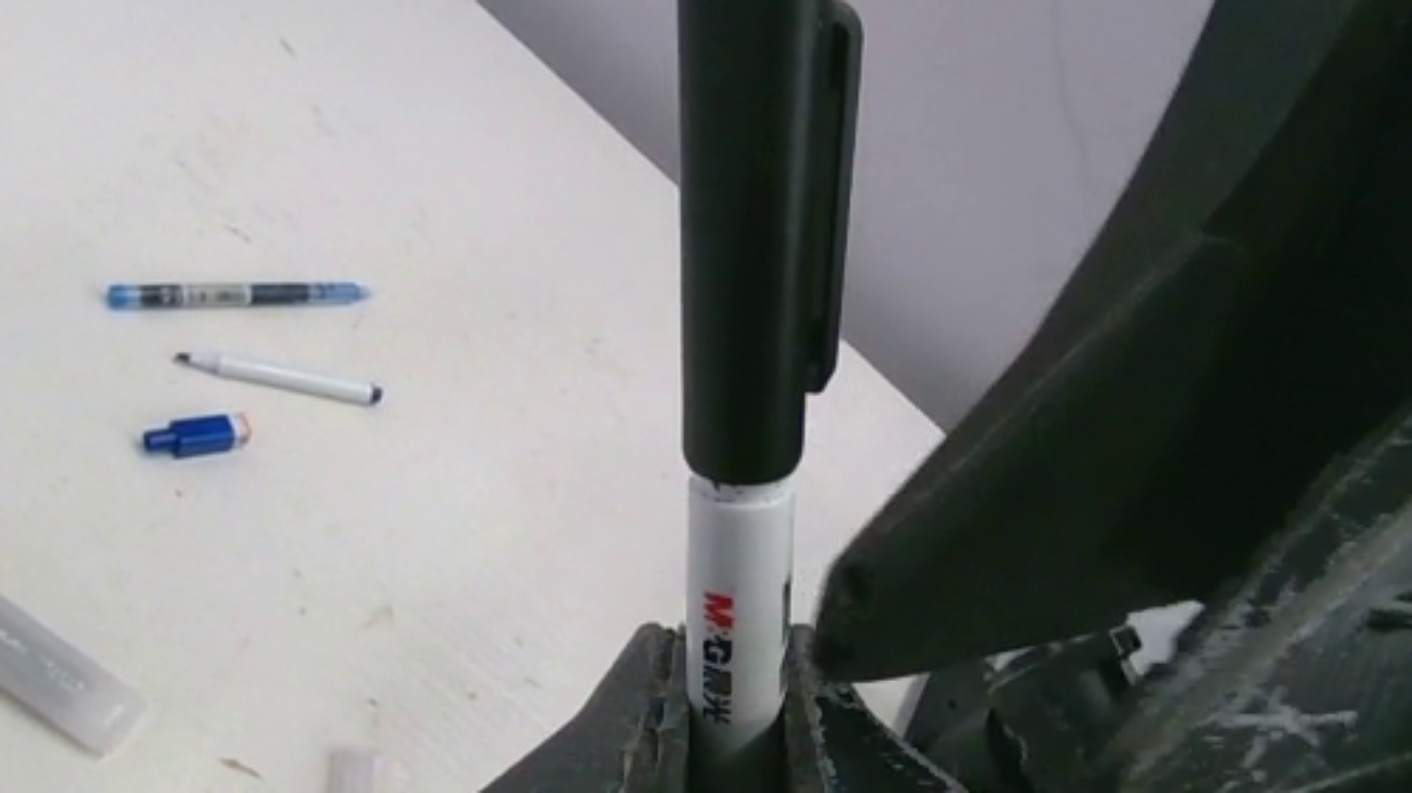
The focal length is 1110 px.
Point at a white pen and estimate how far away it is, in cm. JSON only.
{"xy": [345, 390], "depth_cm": 51.0}
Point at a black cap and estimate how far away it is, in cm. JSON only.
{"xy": [772, 46], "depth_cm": 8.0}
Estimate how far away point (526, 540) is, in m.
0.53
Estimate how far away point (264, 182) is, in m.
0.55
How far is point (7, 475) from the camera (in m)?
0.41
